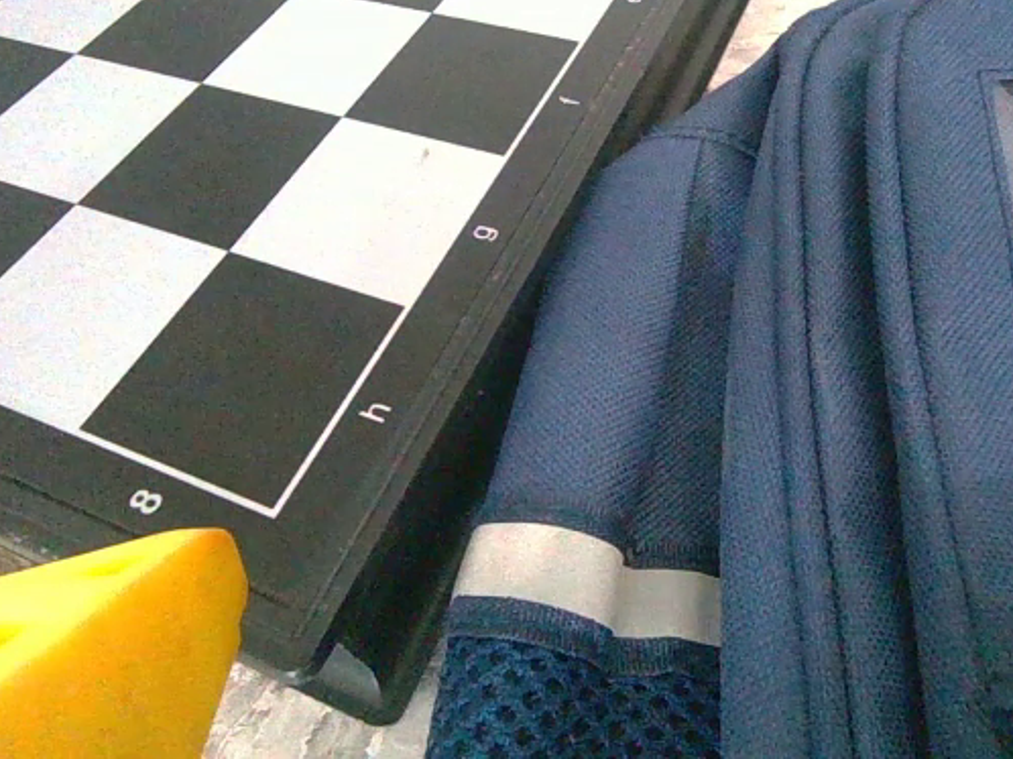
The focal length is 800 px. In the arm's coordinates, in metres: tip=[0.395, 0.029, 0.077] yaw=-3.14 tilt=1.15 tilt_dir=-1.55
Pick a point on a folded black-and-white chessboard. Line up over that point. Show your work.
Folded black-and-white chessboard: pixel (312, 129)
Going straight down, the gripper lands at: (645, 641)
Gap right in the image ≈ -0.071 m
Gap up in the image ≈ 0.101 m
Image right, in the arm's axes = (cos(yaw), sin(yaw)) = (cos(-3.14), sin(-3.14)) = (-1.000, -0.002)
Image up, in the arm's axes = (-sin(yaw), cos(yaw)) = (0.002, -1.000)
Move = gap right × image right + gap up × image up = -0.071 × (-1.000, -0.002) + 0.101 × (0.002, -1.000) = (0.071, -0.101) m
Goal = tip + move = (0.395, 0.029) + (0.071, -0.101) = (0.466, -0.072) m
Length of the move = √(0.071² + (-0.101)²) = 0.123 m
Already lined up (within 0.02 m)? 0.123 ≥ 0.02, so no
